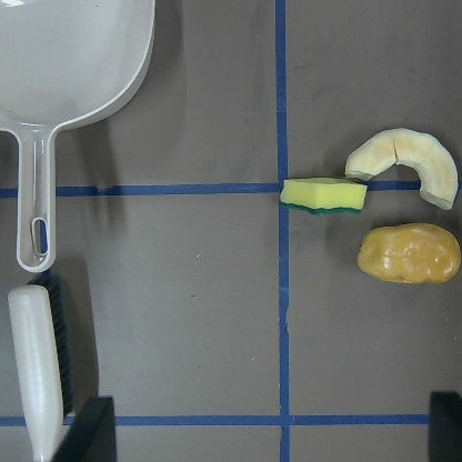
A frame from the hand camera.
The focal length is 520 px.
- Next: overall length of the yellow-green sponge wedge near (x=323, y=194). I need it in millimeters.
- Approximately 82 mm.
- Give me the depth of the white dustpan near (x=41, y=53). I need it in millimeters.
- That's 523 mm.
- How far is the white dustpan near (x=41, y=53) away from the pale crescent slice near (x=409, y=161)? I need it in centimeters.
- roughly 38.2 cm
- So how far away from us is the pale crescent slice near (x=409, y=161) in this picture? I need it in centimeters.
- The depth is 49.7 cm.
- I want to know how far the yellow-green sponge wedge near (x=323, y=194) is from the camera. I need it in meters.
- I'd estimate 0.474 m.
